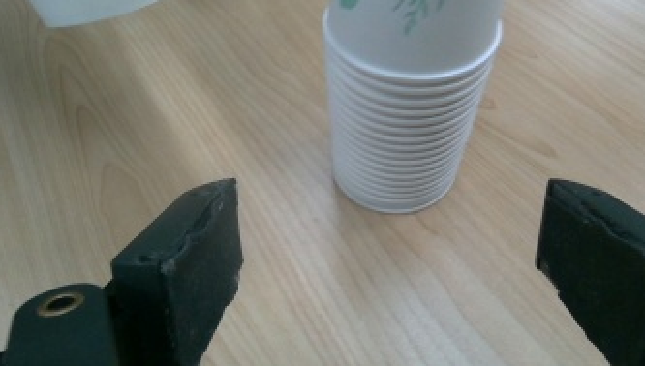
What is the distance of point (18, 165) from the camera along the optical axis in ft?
0.86

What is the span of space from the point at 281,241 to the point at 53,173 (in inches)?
5.72

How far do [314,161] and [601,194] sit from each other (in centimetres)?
18.1

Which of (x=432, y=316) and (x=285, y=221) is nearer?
(x=432, y=316)

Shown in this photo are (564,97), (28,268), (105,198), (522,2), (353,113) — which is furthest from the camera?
(522,2)

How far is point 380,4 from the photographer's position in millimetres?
134

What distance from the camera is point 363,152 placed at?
194 millimetres

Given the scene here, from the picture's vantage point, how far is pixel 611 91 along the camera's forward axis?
0.27 metres

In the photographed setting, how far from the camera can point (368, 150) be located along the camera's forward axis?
7.49 inches

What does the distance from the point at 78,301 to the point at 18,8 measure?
0.39m

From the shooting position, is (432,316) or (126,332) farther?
(432,316)

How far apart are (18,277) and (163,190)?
0.259 ft

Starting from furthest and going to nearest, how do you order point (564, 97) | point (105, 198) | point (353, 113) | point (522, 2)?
point (522, 2) → point (564, 97) → point (105, 198) → point (353, 113)

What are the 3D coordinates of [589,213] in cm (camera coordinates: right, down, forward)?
(5.1, 0.6, 7.6)

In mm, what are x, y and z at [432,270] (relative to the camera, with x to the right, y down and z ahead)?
(55, 44, 207)

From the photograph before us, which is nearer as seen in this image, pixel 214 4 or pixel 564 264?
pixel 564 264

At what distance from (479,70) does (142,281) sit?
5.56 inches

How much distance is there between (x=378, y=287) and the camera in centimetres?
20.4

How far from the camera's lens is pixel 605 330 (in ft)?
0.24

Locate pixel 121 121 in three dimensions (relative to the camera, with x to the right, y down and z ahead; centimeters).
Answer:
(-12.8, -4.0, 28.0)

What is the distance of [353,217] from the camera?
22.8cm

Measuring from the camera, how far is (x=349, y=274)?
20.9cm

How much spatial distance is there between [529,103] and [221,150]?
201 mm
